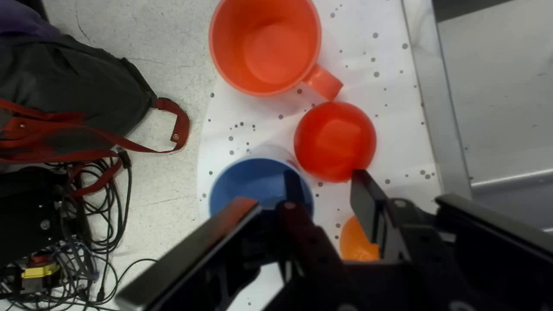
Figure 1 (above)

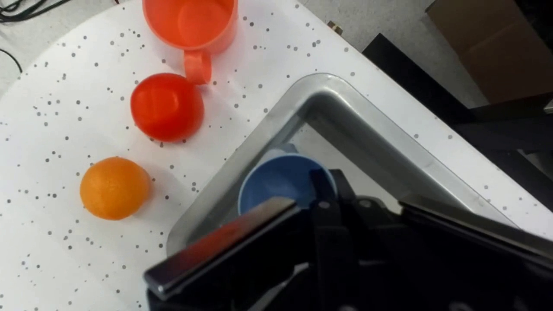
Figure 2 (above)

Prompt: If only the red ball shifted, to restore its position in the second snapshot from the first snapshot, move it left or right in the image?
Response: Left

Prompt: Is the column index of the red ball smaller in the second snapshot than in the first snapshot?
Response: Yes

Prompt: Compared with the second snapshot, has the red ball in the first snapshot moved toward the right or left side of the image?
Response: Right

